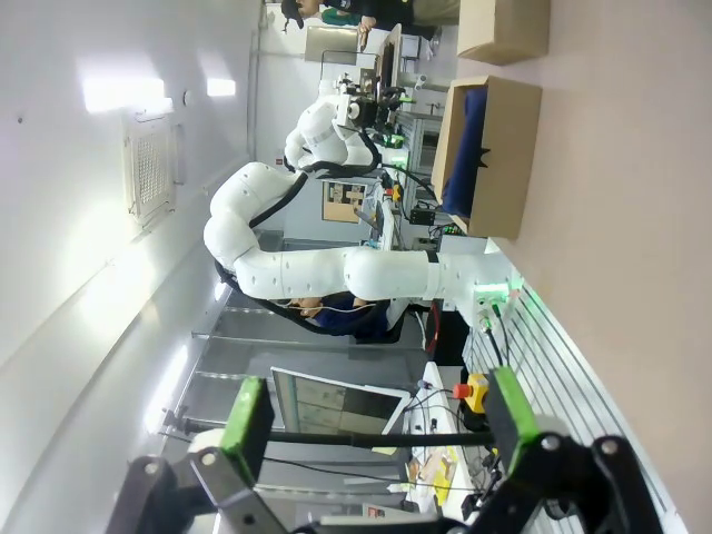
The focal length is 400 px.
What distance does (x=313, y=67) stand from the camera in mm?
5077

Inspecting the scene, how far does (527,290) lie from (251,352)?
129.08 inches

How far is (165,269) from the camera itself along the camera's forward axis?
3.045m

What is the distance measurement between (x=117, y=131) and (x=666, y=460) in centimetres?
290.7

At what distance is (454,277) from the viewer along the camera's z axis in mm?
884

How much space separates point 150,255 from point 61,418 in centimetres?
145.2

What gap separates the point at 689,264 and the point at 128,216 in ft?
9.530

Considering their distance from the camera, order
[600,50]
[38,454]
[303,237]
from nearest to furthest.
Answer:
1. [600,50]
2. [38,454]
3. [303,237]

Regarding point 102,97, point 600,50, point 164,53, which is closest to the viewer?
point 600,50

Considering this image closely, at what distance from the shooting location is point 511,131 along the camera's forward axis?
518mm

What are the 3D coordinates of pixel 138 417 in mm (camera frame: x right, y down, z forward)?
(-1629, 1077, 2545)

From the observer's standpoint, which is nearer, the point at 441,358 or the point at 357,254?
the point at 357,254

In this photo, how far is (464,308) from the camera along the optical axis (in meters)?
0.923

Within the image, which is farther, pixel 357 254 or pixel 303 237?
pixel 303 237

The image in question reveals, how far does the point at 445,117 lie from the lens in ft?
2.378

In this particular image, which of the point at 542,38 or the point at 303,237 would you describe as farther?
the point at 303,237

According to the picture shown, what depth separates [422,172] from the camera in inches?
90.84

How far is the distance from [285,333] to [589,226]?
3.749 metres

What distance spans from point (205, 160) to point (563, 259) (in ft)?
12.845

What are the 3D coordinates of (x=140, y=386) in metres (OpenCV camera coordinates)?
(-1.629, 0.852, 2.632)

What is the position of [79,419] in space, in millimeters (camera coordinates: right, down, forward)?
(-1673, 884, 1891)

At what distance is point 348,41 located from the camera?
495.7 centimetres

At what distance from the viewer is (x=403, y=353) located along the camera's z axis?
4.025 metres
